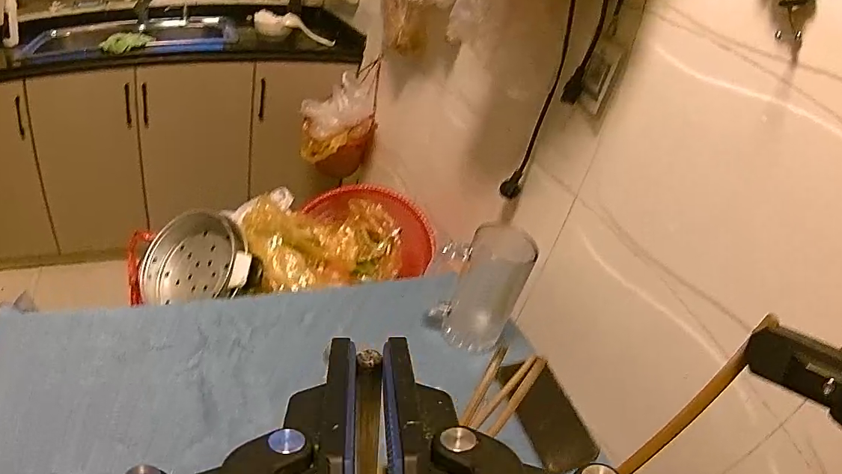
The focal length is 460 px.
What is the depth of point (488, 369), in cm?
53.0
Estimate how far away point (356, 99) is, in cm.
119.6
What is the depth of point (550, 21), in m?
0.591
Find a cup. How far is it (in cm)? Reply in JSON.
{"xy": [497, 261], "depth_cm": 48.6}
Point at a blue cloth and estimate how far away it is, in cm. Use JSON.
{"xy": [81, 397], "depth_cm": 40.3}
